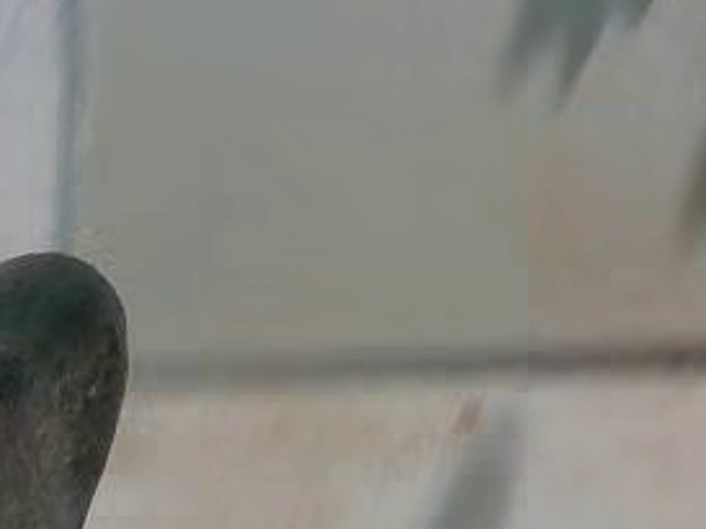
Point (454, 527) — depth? I'd say 27.3cm.
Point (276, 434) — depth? I'd say 24.9cm.
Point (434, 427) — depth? I'd say 25.8cm.
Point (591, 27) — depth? I'd say 21.9cm.
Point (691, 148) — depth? I'd say 23.7cm.
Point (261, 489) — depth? I'd say 25.5cm.
